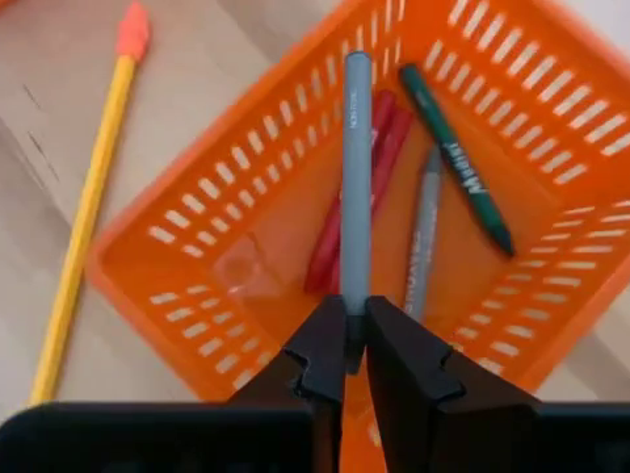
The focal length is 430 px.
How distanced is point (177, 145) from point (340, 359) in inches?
5.59

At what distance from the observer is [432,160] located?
6.76 inches

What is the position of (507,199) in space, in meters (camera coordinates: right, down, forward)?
(0.079, -0.015, 0.176)

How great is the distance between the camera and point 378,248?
0.174 meters

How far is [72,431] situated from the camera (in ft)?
0.118

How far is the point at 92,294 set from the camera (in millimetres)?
176

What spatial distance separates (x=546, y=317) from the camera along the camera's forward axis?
0.127 metres

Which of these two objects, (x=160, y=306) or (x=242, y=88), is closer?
(x=160, y=306)

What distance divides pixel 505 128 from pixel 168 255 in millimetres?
139

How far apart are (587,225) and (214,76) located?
0.161 metres

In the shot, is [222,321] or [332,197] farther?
[332,197]

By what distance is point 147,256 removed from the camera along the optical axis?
136 millimetres

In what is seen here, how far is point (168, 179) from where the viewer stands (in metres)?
0.123

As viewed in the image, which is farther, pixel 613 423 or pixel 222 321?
pixel 222 321

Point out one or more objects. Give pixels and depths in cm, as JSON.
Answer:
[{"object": "orange bin", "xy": [584, 172], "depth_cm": 16.0}, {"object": "grey crayon", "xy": [357, 178], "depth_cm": 11.3}]

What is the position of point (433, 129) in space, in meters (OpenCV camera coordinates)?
(0.049, -0.044, 0.176)

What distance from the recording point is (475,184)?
0.556 feet

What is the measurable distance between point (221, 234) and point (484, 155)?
113mm
